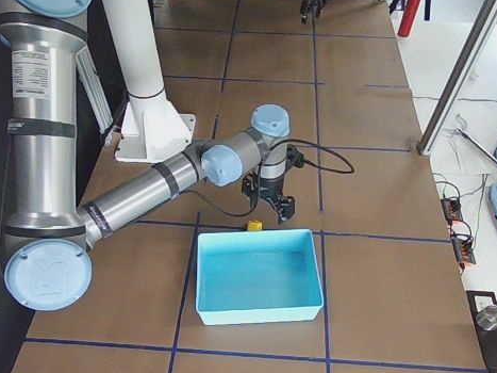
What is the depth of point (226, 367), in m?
0.998
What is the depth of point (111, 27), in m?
1.124
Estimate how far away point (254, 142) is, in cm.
77.7
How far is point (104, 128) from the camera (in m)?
1.431
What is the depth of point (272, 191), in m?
0.927
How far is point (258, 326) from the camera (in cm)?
105.9
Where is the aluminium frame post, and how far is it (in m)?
(493, 6), 1.018 m
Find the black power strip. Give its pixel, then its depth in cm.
(462, 245), 128.8 cm
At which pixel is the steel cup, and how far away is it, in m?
(490, 318), 1.083 m
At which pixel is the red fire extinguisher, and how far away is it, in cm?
(404, 28), 209.1 cm
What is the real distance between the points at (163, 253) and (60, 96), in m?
0.672
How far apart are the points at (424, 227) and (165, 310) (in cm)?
84.1
